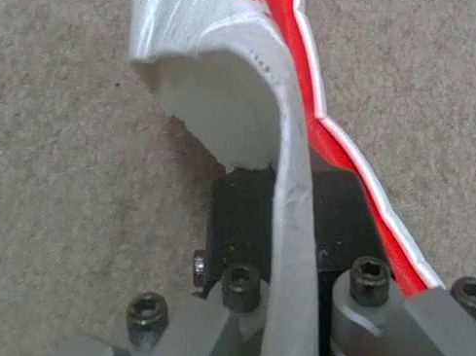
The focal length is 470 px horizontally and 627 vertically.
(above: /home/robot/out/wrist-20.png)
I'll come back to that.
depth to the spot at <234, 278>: 97mm
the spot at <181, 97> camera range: 129mm
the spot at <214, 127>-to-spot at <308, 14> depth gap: 49mm
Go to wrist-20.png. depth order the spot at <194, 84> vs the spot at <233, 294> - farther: The spot at <194, 84>
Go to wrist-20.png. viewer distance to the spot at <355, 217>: 113mm
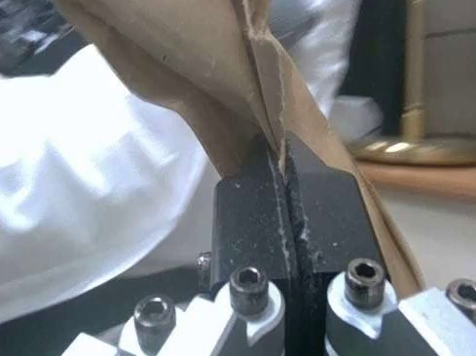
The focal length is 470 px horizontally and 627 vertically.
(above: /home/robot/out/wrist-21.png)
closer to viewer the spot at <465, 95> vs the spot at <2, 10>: The spot at <465, 95>
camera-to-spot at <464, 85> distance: 912mm
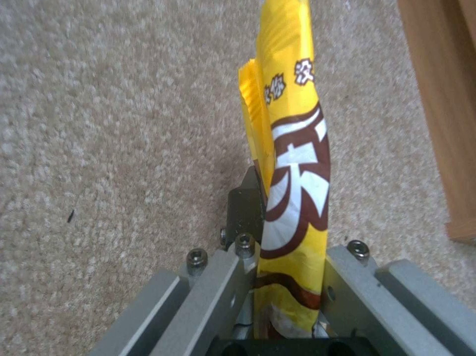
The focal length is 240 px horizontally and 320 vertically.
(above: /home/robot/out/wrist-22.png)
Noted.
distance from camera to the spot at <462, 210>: 237mm
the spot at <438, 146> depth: 257mm
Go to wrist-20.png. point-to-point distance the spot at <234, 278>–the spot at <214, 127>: 44mm
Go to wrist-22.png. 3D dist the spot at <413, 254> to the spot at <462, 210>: 76mm
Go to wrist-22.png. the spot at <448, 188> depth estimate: 247mm
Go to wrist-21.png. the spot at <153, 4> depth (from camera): 132mm
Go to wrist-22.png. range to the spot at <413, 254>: 212mm
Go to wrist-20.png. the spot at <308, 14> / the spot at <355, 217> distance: 87mm
